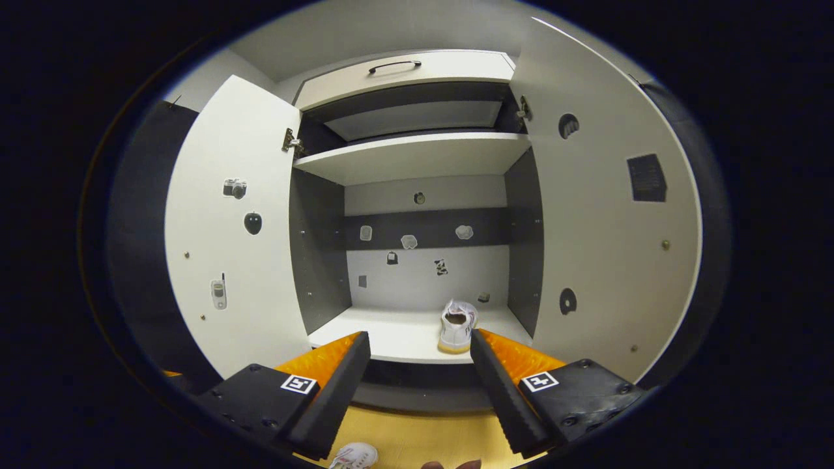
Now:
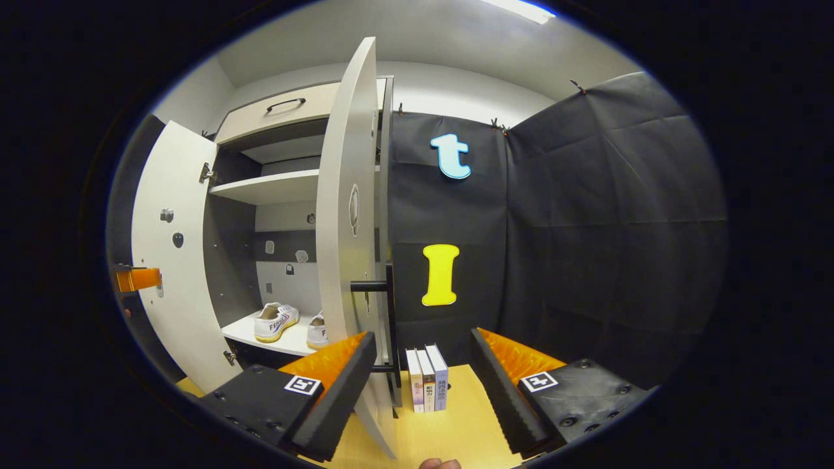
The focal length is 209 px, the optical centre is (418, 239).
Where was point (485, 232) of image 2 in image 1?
hidden
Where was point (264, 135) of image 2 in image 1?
[364, 100]
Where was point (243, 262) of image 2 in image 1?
[332, 251]
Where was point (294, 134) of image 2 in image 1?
[402, 100]
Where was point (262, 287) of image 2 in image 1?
[353, 281]
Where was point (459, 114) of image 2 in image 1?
hidden
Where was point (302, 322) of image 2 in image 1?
[412, 318]
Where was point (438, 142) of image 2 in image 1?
hidden
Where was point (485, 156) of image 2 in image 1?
hidden
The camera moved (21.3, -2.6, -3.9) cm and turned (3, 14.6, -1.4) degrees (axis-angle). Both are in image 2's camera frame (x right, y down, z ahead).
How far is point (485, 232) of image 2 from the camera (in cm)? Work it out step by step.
In image 1: hidden, so can't triangulate
Depth by eye ≈ 102.4 cm
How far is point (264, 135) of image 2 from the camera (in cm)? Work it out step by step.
In image 1: (364, 100)
Lens distortion: too large to triangulate
Depth by eye ≈ 37.2 cm
